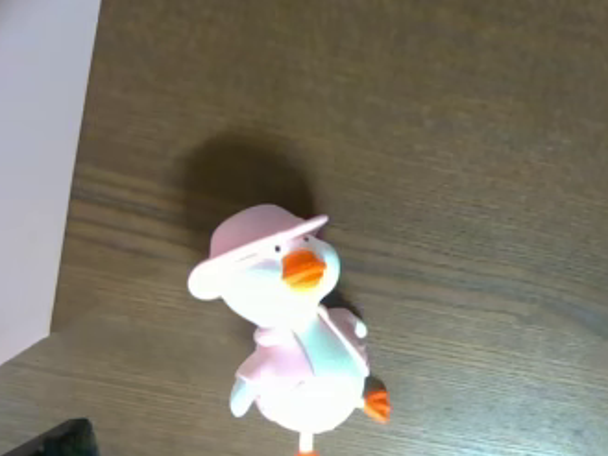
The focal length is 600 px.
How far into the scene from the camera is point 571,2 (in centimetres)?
27.9

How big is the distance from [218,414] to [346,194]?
0.426 feet

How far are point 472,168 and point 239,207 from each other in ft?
0.382

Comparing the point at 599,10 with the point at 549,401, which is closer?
the point at 599,10

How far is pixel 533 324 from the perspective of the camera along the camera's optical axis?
29.8cm

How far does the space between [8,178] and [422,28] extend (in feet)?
0.622

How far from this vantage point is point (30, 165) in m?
0.261

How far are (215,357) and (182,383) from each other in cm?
2.2

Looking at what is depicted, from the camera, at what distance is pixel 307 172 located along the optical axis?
0.296 m

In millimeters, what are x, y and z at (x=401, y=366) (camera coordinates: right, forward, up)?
(51, 305, -72)

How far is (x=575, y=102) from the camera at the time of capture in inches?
11.18

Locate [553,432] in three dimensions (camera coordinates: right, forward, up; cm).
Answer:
(13.3, 30.4, -11.0)

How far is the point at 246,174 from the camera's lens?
0.299m

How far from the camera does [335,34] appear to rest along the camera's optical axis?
11.35 inches

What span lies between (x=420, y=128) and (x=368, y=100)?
0.094 ft

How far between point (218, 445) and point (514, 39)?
0.832 ft

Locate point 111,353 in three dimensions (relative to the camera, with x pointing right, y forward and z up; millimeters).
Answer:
(-94, 313, -63)

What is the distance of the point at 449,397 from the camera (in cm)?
30.5

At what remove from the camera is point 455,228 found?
295 millimetres

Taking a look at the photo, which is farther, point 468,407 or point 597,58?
point 468,407
